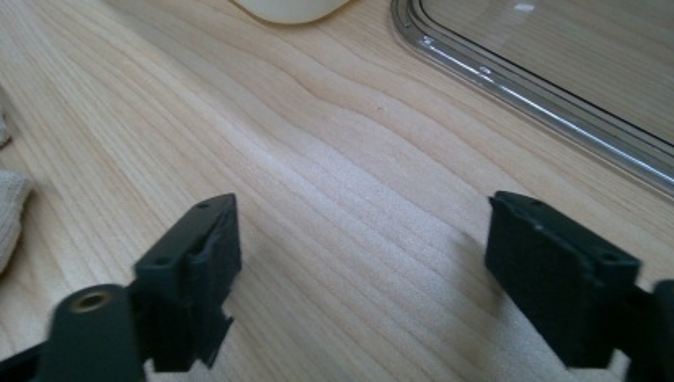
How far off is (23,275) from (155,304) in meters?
0.072

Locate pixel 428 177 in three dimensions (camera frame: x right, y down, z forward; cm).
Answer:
(3.0, -0.5, 11.8)

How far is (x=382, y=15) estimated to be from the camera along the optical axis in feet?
0.515

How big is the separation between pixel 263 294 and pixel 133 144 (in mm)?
73

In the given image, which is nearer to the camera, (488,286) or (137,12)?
(488,286)

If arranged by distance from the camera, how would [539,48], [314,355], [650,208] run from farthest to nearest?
[539,48]
[650,208]
[314,355]

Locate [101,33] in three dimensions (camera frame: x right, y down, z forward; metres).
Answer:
(-0.103, -0.069, 0.152)

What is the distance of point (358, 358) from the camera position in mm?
93

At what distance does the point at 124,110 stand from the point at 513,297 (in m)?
0.141

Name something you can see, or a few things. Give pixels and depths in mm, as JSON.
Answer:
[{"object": "sock", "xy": [5, 214], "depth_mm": 110}]

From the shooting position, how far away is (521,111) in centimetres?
13.1

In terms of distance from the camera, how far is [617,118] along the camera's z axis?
126 millimetres

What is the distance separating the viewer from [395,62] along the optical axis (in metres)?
0.143

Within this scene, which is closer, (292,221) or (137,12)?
(292,221)

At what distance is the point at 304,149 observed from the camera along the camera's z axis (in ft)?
0.404

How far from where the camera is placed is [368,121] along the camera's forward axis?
5.08 inches

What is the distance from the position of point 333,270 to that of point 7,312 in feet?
0.300

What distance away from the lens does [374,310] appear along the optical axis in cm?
9.8
